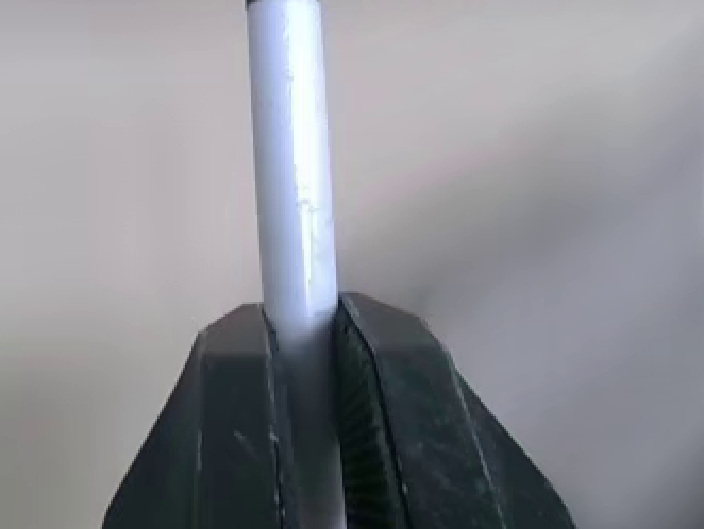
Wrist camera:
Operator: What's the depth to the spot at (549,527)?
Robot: ~6.4 cm
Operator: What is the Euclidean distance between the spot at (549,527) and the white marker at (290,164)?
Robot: ~5.0 cm
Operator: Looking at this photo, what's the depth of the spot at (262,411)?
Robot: ~7.1 cm
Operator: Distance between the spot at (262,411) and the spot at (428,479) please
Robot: ~1.5 cm
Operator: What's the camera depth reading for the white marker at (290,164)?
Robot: ~9.7 cm
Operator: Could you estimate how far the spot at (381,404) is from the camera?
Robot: ~7.4 cm
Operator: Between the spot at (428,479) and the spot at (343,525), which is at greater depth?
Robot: The spot at (343,525)
